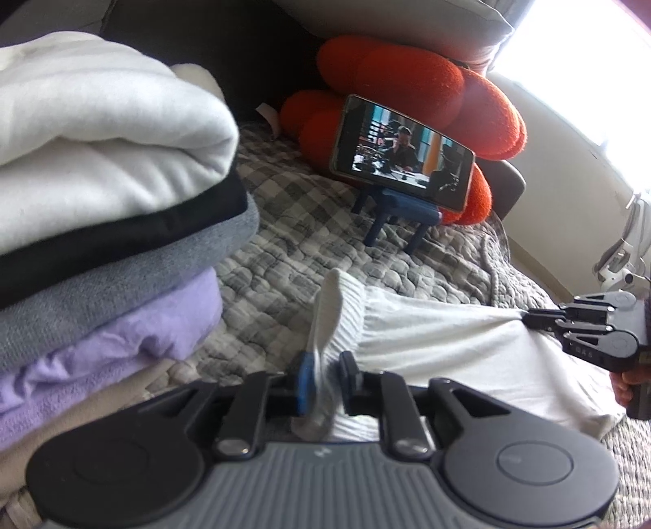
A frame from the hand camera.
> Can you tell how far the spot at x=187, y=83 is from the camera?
3.0 in
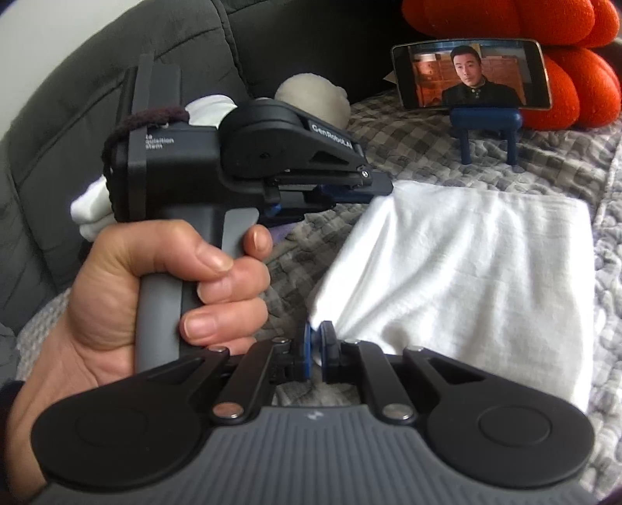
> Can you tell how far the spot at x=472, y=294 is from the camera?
6.1 in
